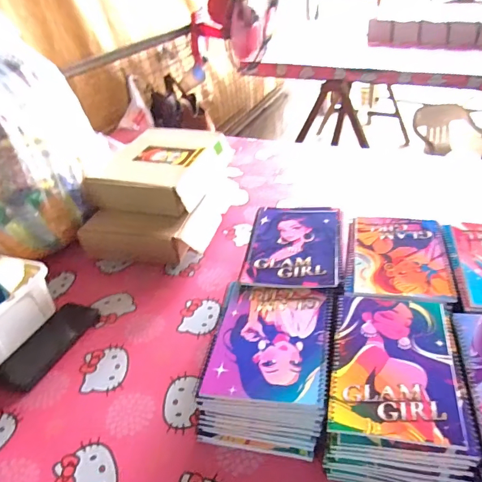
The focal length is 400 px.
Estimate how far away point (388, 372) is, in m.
0.496
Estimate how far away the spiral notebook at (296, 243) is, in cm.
69.2
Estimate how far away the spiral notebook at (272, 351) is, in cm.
53.4
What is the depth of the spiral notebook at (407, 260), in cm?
66.1
